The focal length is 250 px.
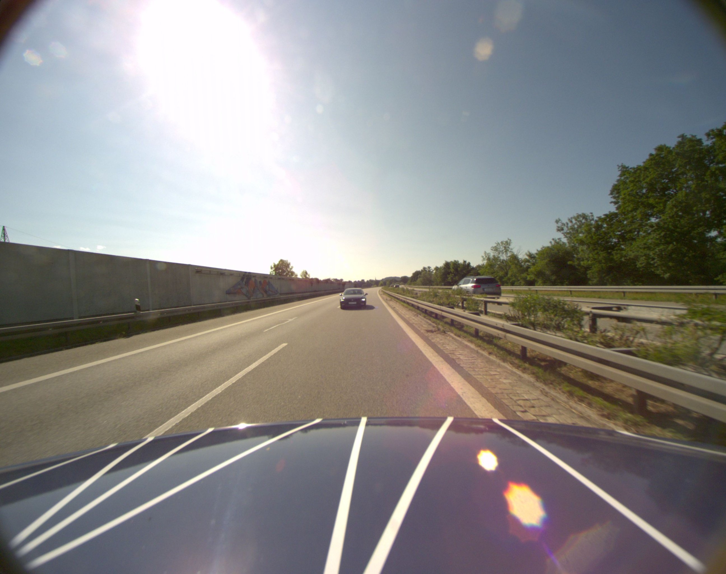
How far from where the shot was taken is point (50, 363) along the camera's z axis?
246 inches

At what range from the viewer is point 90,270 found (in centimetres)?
1002

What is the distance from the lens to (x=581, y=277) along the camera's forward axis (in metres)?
45.1

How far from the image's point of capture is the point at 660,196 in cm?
3213

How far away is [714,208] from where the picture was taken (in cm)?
3157

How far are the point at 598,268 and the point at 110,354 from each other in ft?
177

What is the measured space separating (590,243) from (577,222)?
7623 millimetres

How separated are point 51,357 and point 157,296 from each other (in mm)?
6537

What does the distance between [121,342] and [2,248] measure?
415cm

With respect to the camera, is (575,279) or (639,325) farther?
(575,279)

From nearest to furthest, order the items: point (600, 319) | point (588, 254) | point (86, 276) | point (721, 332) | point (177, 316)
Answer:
1. point (721, 332)
2. point (600, 319)
3. point (86, 276)
4. point (177, 316)
5. point (588, 254)

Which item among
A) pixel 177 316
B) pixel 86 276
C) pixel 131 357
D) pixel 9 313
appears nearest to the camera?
pixel 131 357

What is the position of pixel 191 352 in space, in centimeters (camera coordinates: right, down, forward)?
(-472, 170, 695)

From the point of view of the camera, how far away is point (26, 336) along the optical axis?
665 centimetres

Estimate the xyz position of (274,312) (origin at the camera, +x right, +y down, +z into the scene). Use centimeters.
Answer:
(-619, 154, 1755)

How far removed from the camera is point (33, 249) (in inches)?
328

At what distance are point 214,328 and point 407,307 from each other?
11.1 m

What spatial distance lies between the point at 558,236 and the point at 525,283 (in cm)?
5133

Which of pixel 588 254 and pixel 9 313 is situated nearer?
pixel 9 313

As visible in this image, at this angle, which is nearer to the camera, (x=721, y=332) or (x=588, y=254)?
(x=721, y=332)

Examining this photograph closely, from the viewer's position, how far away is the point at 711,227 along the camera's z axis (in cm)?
2721

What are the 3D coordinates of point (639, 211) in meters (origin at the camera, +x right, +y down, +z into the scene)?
(36.22, -10.25, 33.52)

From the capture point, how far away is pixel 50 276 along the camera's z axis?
8.76 m
